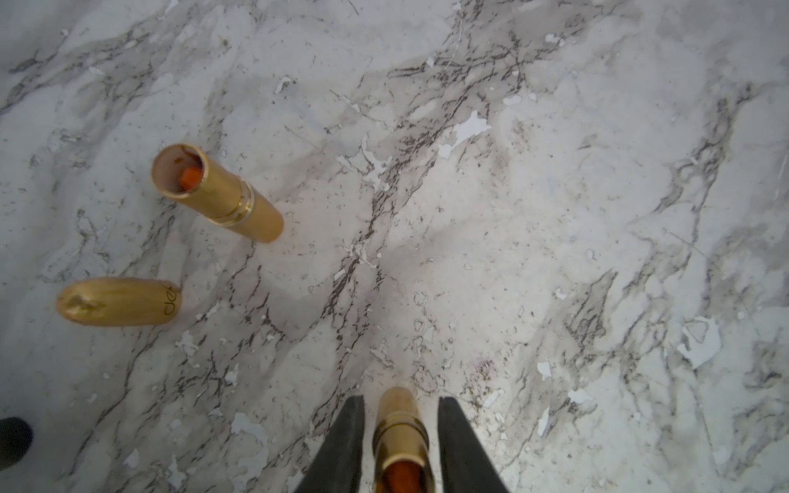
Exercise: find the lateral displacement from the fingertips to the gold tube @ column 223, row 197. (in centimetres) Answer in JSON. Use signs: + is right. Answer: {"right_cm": -5.8}
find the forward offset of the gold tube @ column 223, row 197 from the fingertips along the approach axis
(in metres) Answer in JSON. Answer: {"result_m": 0.027}
